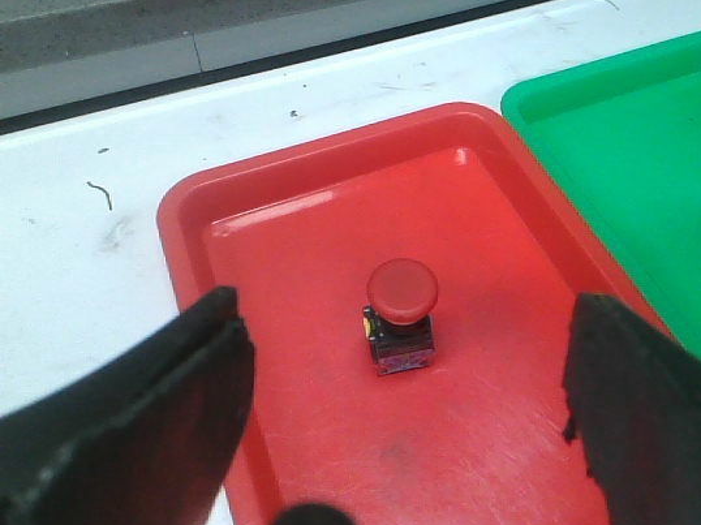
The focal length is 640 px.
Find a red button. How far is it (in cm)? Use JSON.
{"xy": [400, 285], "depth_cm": 33.9}
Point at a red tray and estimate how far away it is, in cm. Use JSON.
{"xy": [450, 444], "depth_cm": 36.1}
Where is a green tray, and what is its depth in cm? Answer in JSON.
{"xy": [646, 133], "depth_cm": 53.8}
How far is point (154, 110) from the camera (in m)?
0.526
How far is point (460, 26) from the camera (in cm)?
62.5
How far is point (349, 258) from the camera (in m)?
0.439
